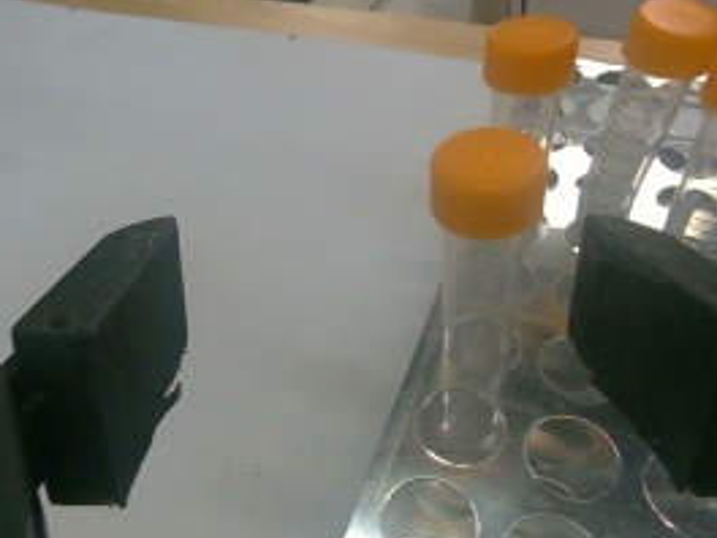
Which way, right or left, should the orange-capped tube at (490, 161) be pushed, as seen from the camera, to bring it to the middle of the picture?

left

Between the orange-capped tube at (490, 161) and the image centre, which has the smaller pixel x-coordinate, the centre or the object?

the centre

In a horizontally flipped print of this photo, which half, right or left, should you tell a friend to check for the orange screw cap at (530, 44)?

left

